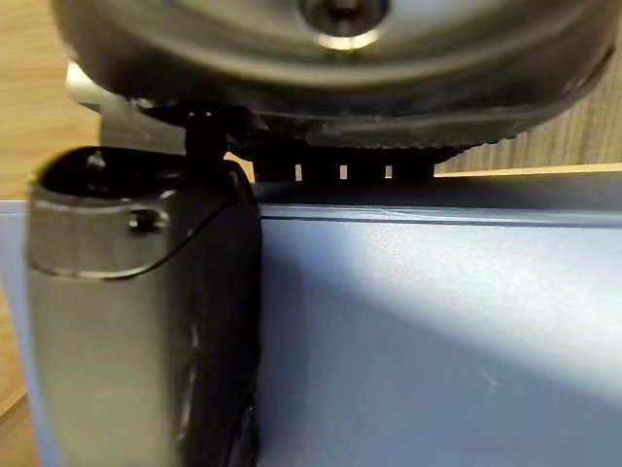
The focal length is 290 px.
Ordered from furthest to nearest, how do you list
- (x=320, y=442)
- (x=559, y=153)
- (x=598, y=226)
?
(x=559, y=153) > (x=320, y=442) > (x=598, y=226)

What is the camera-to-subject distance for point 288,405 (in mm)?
81

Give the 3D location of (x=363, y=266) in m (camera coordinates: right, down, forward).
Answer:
(0.011, 0.007, 0.071)

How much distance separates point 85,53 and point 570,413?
0.131 m

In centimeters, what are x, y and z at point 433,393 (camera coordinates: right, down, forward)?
(2.9, 3.9, 7.4)

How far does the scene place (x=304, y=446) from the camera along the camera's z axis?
0.085 meters

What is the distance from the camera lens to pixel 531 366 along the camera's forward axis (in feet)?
0.229

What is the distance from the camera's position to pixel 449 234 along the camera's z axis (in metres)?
0.067

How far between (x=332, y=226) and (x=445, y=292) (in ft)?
0.102

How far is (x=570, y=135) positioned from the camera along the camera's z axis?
54.2cm

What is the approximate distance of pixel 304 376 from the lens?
0.260 ft

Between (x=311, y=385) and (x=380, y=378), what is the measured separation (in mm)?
19

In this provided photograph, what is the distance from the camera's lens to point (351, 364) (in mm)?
77

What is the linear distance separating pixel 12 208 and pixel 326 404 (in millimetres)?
109

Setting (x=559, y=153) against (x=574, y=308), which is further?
(x=559, y=153)

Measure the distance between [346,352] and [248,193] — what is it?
4.7cm

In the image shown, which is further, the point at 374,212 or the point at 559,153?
the point at 559,153

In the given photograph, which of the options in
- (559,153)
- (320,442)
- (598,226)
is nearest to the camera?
(598,226)

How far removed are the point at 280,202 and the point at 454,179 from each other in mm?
52

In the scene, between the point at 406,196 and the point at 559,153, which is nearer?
the point at 406,196

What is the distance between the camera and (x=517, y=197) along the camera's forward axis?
2.75 inches

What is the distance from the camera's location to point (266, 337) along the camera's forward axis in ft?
0.254

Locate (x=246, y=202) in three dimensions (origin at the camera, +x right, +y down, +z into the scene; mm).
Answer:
(-16, -8, 64)
